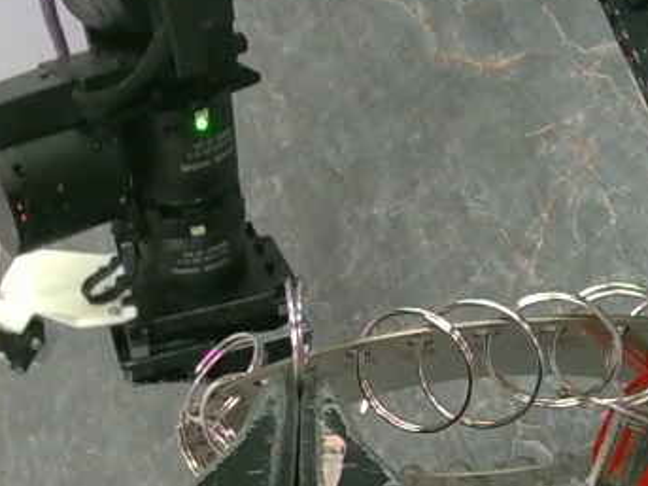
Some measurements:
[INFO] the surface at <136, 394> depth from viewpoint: 69 cm
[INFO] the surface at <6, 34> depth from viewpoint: 95 cm
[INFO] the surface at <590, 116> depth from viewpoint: 51 cm
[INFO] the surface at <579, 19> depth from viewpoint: 54 cm
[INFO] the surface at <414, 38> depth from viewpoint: 64 cm
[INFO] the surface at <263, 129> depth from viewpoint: 72 cm
